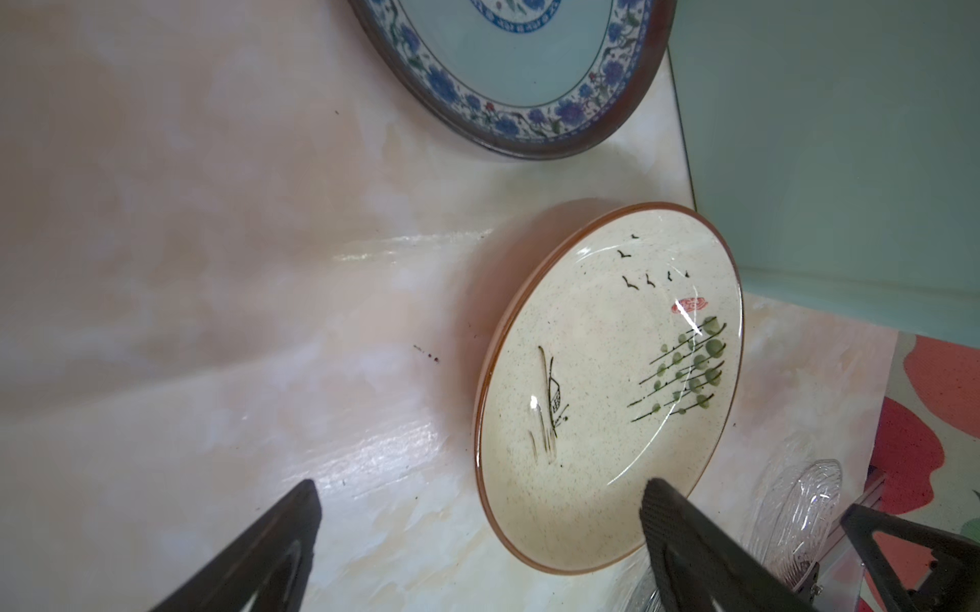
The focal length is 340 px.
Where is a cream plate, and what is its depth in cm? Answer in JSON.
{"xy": [614, 358], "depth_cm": 20.5}
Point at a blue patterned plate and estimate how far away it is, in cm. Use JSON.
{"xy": [532, 73], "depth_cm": 14.6}
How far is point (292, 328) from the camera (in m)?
0.127
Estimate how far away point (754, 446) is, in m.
0.306
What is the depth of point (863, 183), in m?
0.139
